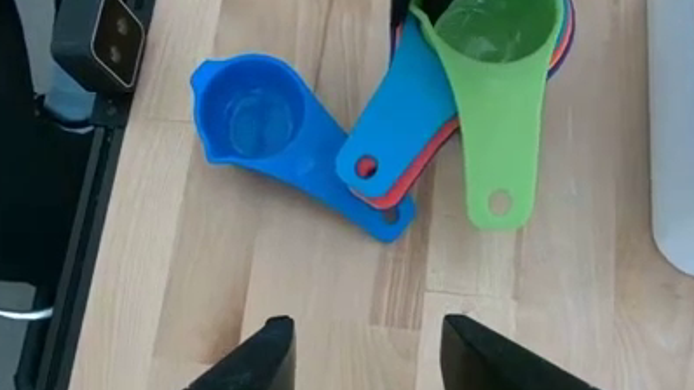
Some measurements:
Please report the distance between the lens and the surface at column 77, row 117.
Its depth is about 35.4 centimeters.
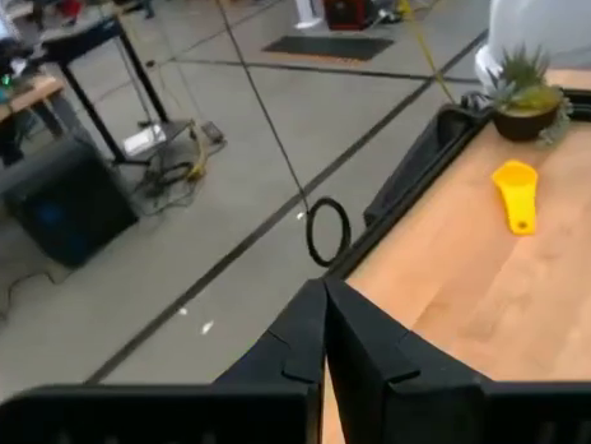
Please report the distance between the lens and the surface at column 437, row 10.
Its depth is about 381.3 centimeters.
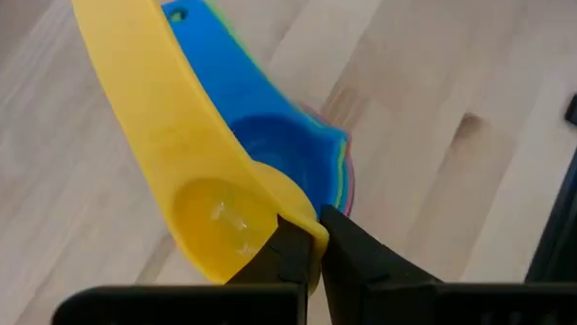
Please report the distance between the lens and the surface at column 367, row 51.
Its depth is about 22.9 centimeters.
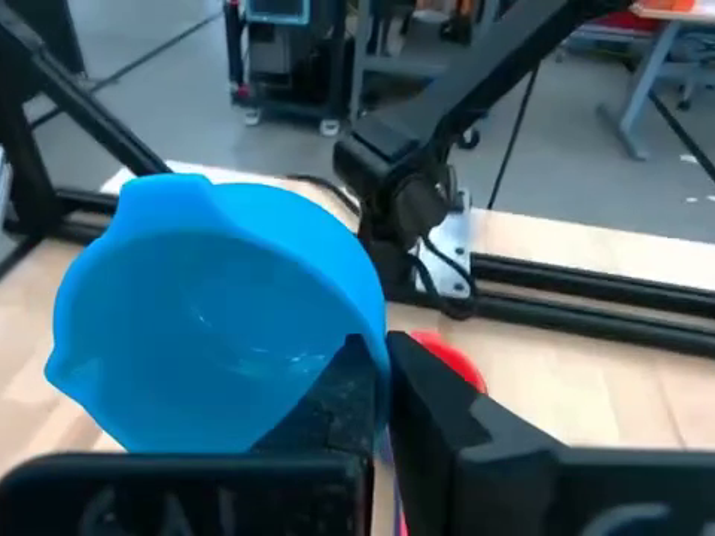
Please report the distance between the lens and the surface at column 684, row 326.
Its depth is about 45.0 centimeters.
